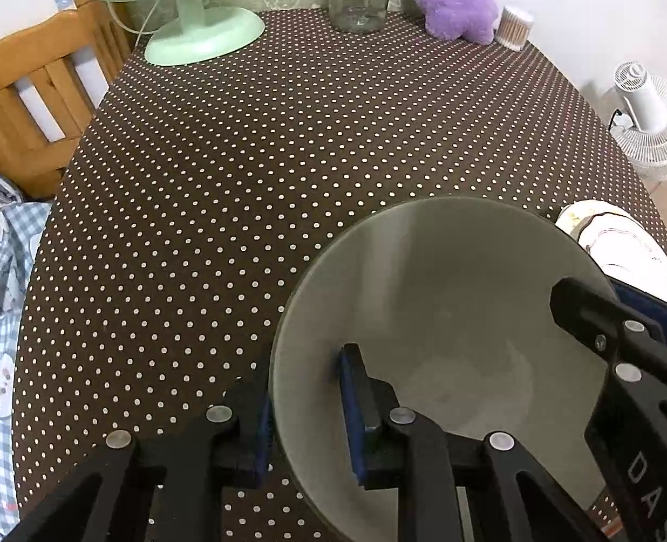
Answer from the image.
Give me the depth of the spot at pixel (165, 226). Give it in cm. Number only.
21.7
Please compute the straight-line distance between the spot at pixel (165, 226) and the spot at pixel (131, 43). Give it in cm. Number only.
42.2
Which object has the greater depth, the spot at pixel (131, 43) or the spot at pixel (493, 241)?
spot at pixel (131, 43)
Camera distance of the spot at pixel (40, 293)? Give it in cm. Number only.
18.4
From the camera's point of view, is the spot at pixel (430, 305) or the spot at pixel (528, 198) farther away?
spot at pixel (528, 198)
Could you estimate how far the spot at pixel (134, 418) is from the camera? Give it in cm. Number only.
15.9
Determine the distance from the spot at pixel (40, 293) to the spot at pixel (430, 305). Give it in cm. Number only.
27.3
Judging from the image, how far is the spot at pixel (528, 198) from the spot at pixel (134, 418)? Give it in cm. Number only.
34.2
